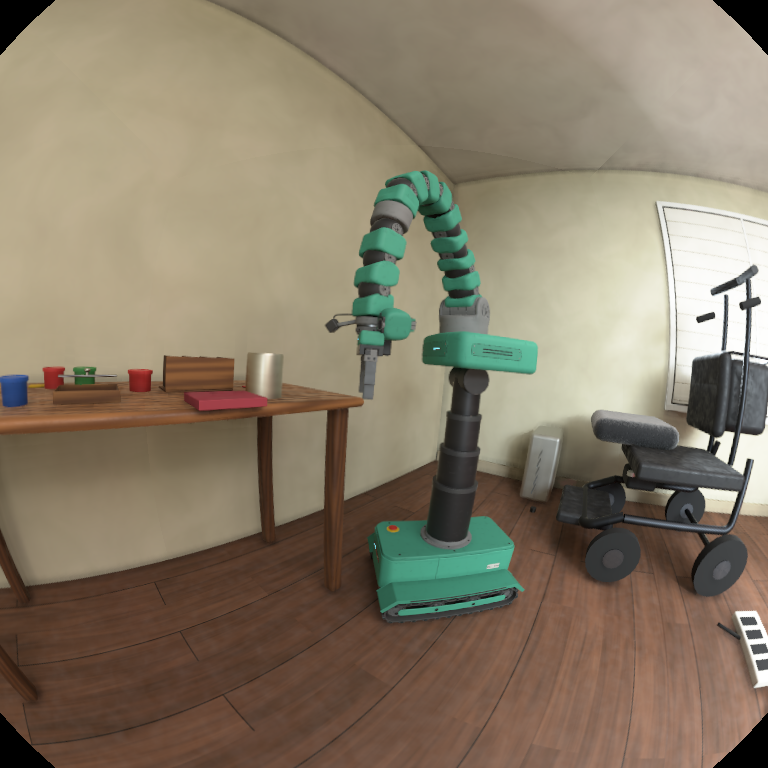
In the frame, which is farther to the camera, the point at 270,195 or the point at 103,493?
the point at 270,195

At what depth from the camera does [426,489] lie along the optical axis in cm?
203.5

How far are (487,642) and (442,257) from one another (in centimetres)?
125.6

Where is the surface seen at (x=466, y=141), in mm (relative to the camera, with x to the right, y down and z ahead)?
(657, -1933, 1827)

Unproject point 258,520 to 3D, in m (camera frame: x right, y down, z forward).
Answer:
(-0.603, 0.656, 1.278)

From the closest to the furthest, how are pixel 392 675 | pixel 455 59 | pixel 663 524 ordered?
pixel 392 675 < pixel 663 524 < pixel 455 59

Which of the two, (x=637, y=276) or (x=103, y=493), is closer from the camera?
(x=103, y=493)

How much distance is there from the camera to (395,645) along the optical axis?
709 mm

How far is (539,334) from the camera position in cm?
215.8

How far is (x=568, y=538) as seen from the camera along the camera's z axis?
51.82 inches

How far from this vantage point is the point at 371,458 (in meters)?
1.95

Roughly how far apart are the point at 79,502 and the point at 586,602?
76.30 inches

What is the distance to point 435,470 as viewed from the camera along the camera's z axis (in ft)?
8.00

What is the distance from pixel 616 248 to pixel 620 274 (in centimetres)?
21.8

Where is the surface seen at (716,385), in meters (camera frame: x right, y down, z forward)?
(1.693, 0.008, 0.880)

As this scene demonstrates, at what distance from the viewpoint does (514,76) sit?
103.8 centimetres

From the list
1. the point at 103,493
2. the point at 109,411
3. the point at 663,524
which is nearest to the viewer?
the point at 109,411

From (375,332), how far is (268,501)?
3.258 feet

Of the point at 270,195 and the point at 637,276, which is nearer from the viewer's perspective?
the point at 270,195

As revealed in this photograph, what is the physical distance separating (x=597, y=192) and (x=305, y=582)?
3.23 m

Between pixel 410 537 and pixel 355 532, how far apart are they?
1.647ft

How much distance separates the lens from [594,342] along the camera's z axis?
6.210 ft

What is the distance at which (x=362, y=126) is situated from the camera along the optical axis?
4.830ft
